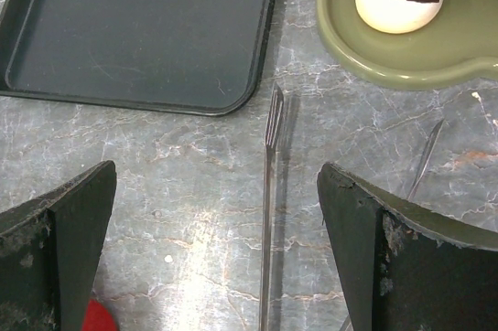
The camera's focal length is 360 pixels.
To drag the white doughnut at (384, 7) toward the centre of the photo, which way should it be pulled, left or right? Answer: Left.
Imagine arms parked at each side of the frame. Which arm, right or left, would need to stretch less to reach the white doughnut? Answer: Right.
